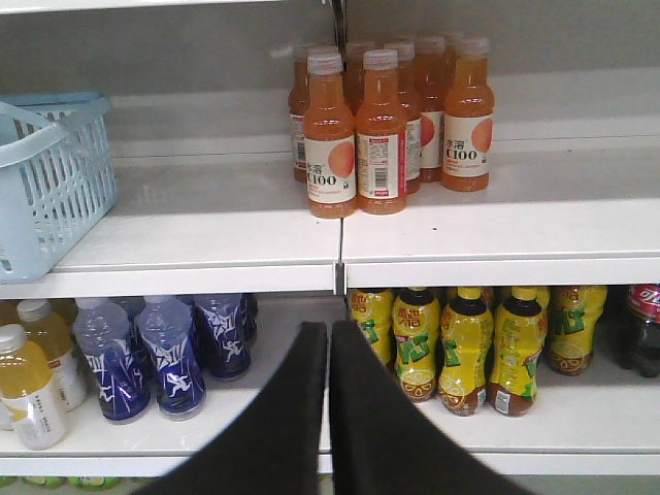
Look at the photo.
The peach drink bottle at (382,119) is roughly 2.3 in across.
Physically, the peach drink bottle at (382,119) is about 7.8 in in length.
